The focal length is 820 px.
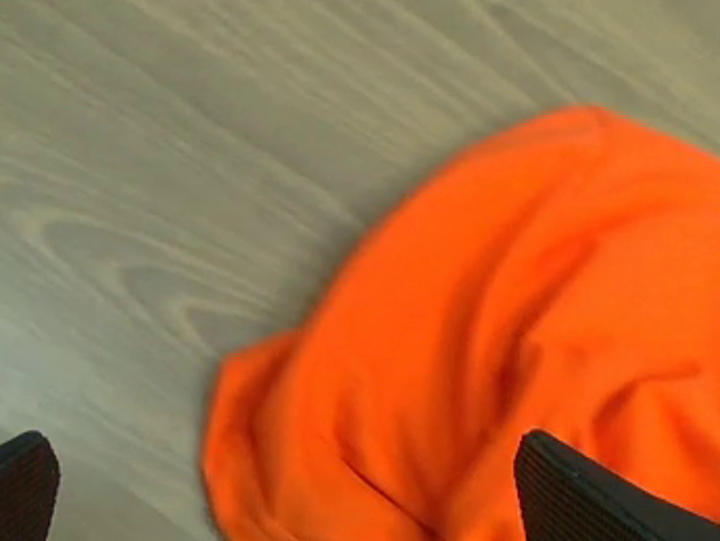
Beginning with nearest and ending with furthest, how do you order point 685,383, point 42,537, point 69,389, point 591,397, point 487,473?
point 42,537 < point 69,389 < point 487,473 < point 591,397 < point 685,383

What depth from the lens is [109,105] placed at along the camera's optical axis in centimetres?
25.7

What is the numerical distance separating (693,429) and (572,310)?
65 mm

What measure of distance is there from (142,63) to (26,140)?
46 millimetres

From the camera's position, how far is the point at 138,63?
0.26m

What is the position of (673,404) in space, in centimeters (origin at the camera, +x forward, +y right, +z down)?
(29.6, 11.2, 4.8)

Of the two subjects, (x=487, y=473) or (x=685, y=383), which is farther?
(x=685, y=383)

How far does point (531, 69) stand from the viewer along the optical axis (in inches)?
13.10

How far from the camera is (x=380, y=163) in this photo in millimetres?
295

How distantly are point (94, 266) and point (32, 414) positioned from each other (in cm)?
4.8

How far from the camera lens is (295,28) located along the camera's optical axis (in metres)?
0.29

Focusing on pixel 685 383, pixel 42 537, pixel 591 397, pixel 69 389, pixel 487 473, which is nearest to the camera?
pixel 42 537

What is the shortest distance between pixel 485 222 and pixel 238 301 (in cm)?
8.9

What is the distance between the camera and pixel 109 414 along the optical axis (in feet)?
0.78

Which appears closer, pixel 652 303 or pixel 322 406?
pixel 322 406

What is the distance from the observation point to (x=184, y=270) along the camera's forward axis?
25.6 centimetres

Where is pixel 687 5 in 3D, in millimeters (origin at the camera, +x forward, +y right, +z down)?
(379, 143, -115)

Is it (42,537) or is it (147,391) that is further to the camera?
(147,391)

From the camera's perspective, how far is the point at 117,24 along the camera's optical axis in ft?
0.87

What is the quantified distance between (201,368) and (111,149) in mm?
74

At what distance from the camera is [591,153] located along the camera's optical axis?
1.000 feet

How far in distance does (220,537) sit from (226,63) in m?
0.15

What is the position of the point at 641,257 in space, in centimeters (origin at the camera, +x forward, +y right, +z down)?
(30.6, 10.3, -0.4)
